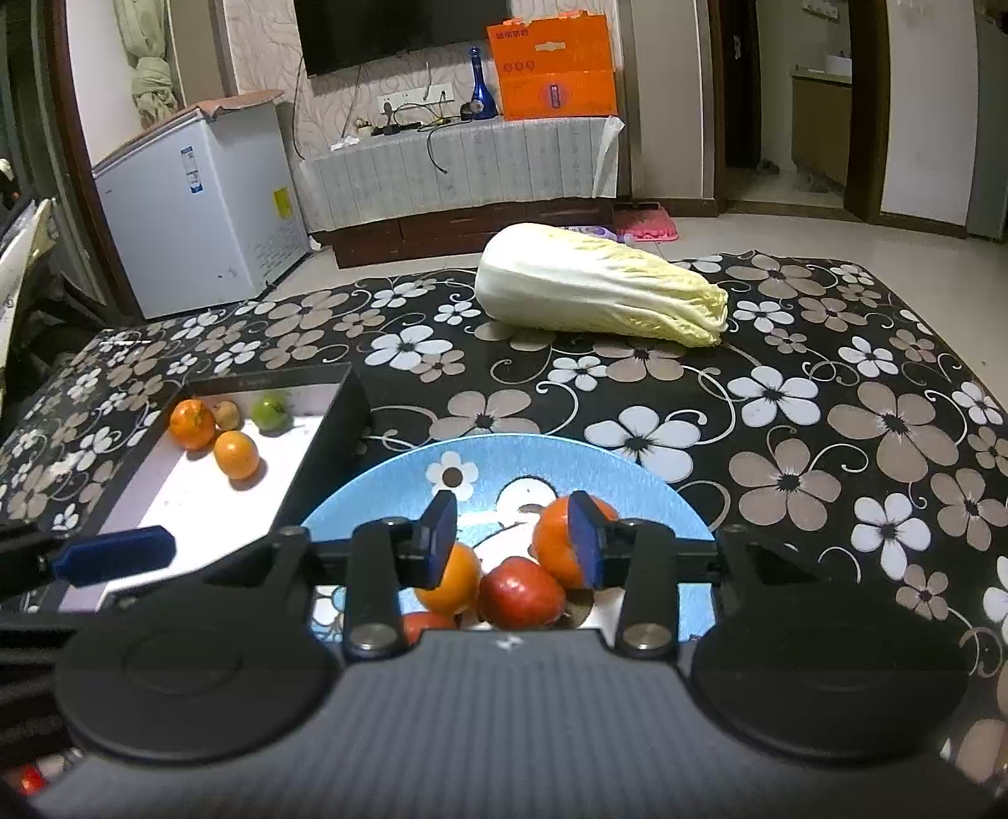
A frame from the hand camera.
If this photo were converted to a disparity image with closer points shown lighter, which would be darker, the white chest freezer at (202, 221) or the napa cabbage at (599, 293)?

the white chest freezer

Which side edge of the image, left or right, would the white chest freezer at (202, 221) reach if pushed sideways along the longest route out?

right

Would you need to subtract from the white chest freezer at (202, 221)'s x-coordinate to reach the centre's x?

no

